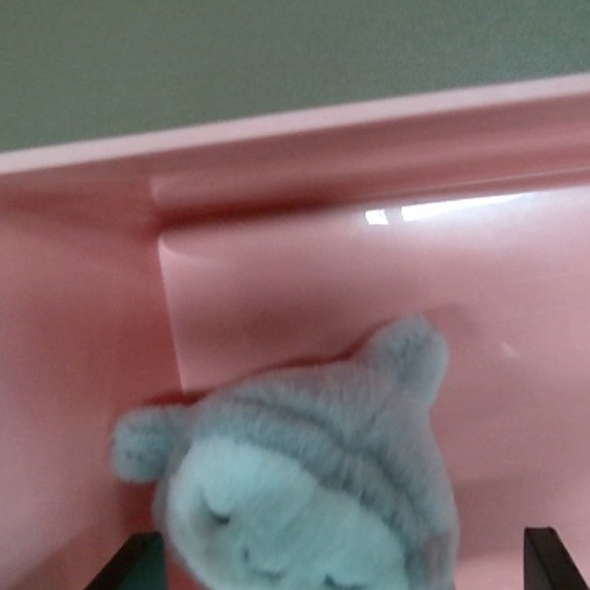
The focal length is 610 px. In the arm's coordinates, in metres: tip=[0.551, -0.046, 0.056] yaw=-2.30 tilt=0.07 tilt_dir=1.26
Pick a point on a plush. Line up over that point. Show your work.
Plush: at (305, 523)
Where the gripper would land: (344, 540)
Error right in the picture ≈ -0.007 m
Error up in the picture ≈ 0.014 m
Picture right, in the arm's axes = (cos(yaw), sin(yaw)) = (cos(-2.30), sin(-2.30)) = (-0.666, -0.746)
Picture up, in the arm's axes = (-sin(yaw), cos(yaw)) = (0.746, -0.666)
Move = error right · picture right + error up · picture up = -0.007 · (-0.666, -0.746) + 0.014 · (0.746, -0.666) = (0.015, -0.004) m
Goal = tip + move = (0.551, -0.046) + (0.015, -0.004) = (0.566, -0.050) m
Distance to move = √(0.015² + (-0.004)²) = 0.016 m
Already lined up (within 0.02 m)? 0.016 < 0.02, so yes
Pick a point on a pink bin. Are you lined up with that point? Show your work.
Pink bin: at (352, 115)
Where the gripper would land: (344, 540)
Error right in the picture ≈ 0.008 m
Error up in the picture ≈ 0.104 m
Picture right, in the arm's axes = (cos(yaw), sin(yaw)) = (cos(-2.30), sin(-2.30)) = (-0.666, -0.746)
Picture up, in the arm's axes = (-sin(yaw), cos(yaw)) = (0.746, -0.666)
Move = error right · picture right + error up · picture up = 0.008 · (-0.666, -0.746) + 0.104 · (0.746, -0.666) = (0.072, -0.075) m
Goal = tip + move = (0.551, -0.046) + (0.072, -0.075) = (0.623, -0.121) m
Distance to move = √(0.072² + (-0.075)²) = 0.104 m
Lined up (within 0.02 m)? 0.104 ≥ 0.02, so no
